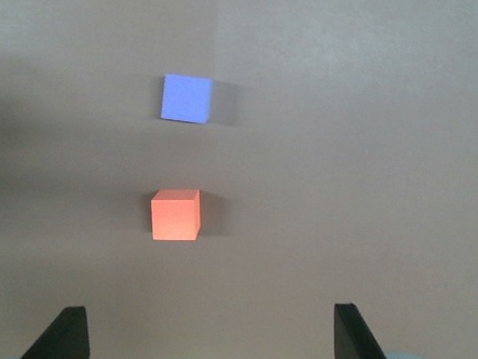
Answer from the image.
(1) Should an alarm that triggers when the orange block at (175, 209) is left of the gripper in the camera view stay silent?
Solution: no
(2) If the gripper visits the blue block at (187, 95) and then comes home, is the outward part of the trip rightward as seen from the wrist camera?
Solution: no
